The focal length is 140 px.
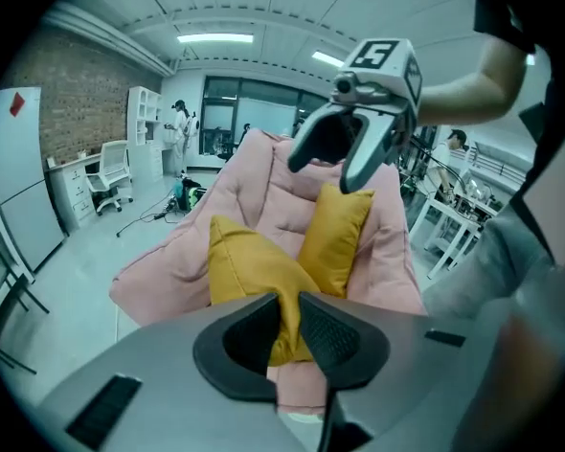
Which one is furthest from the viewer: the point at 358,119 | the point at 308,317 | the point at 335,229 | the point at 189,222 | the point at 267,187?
the point at 267,187

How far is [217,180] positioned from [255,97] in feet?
13.012

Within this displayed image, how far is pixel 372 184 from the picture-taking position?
1.427 feet

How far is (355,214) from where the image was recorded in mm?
398

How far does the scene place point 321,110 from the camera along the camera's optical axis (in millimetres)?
154

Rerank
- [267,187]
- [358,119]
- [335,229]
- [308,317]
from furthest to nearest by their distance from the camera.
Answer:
[267,187], [335,229], [358,119], [308,317]

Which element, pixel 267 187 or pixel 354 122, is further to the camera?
pixel 267 187

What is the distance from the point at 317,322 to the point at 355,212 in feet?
1.257

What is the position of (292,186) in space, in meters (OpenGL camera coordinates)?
(0.038, 0.152, -0.536)

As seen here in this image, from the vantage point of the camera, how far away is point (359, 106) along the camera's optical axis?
0.122 m

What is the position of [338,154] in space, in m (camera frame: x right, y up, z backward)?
(0.077, 0.100, -0.180)

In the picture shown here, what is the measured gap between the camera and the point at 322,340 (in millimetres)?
81

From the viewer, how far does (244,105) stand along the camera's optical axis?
9.616ft

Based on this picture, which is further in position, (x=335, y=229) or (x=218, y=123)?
(x=218, y=123)

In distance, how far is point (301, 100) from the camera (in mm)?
3068

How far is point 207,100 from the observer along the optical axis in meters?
2.659

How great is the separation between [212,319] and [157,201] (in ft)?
7.385

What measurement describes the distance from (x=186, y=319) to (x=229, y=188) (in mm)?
424

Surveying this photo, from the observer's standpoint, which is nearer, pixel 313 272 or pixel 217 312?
pixel 217 312

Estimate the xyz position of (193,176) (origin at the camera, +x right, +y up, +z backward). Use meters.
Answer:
(-1.872, 1.035, -2.698)

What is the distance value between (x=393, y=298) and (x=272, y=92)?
14.576 feet

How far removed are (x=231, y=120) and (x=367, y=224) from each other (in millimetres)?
4045

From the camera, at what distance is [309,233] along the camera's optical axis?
0.436 meters
